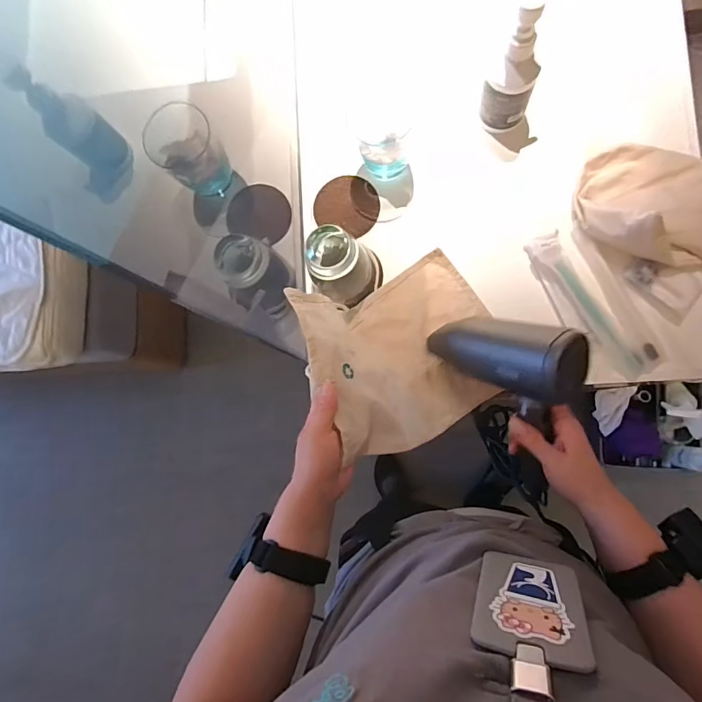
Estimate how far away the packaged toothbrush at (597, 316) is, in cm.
54.6
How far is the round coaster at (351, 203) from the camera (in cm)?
59.7
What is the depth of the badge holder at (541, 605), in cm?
28.6
